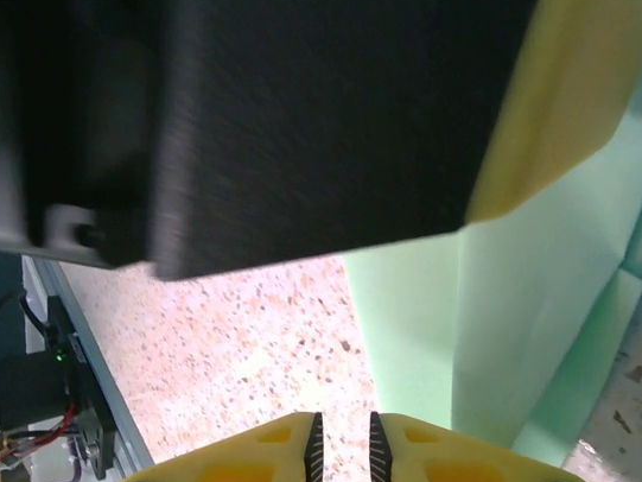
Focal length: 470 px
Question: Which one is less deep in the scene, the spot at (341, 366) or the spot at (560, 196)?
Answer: spot at (560, 196)

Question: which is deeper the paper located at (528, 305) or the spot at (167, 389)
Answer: spot at (167, 389)

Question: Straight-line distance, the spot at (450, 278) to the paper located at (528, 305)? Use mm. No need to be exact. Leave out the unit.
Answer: 20

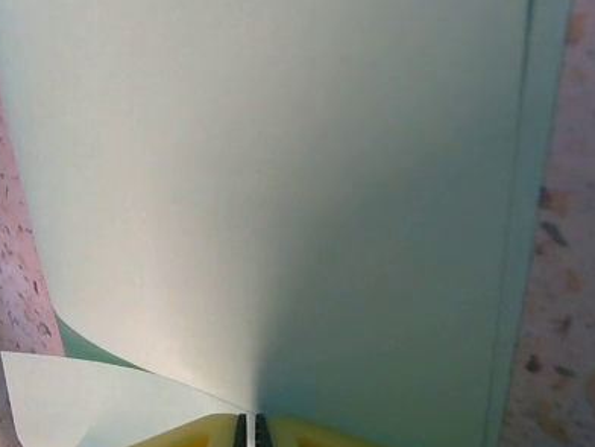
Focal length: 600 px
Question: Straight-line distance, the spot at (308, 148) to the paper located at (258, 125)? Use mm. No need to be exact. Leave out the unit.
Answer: 8

